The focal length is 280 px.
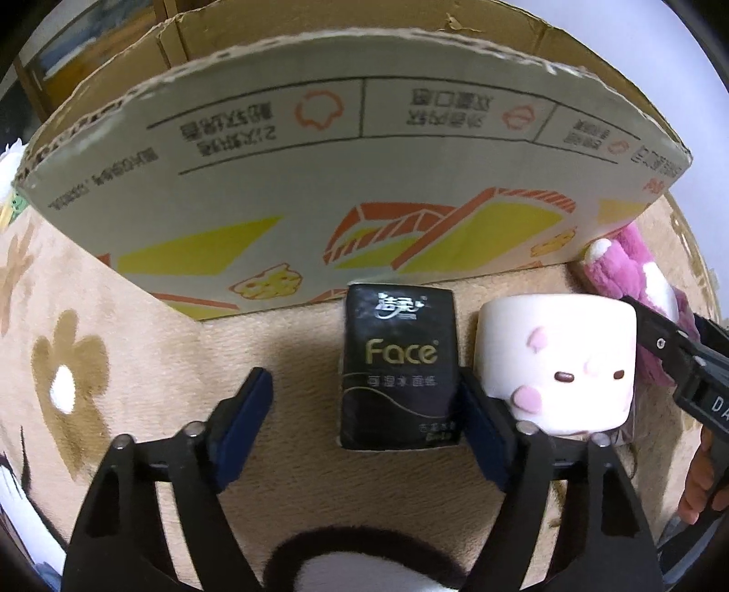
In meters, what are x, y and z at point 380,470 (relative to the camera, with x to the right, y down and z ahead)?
(0.008, 0.072, 0.102)

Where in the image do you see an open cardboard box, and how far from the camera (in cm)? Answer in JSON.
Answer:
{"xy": [318, 173], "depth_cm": 5.1}

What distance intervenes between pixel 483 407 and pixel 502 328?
0.031 m

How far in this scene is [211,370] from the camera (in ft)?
0.376

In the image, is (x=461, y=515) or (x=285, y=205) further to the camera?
(x=461, y=515)

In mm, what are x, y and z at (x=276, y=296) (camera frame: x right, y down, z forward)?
(-33, -1, 109)

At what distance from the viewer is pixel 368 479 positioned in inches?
3.93

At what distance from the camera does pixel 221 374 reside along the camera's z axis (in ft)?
0.375

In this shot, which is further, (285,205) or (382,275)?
(382,275)

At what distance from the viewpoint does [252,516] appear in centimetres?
9.0

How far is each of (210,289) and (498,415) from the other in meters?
0.107

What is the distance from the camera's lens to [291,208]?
0.061 metres

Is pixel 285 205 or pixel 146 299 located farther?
pixel 146 299

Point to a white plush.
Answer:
(9, 159)

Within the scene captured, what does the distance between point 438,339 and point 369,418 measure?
39 mm

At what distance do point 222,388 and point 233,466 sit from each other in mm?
51

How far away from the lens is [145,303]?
0.411 ft

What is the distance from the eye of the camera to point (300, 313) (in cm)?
12.6

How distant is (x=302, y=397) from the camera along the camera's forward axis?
112 mm

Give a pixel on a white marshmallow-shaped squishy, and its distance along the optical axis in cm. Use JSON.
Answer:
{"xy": [555, 364], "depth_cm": 7.3}
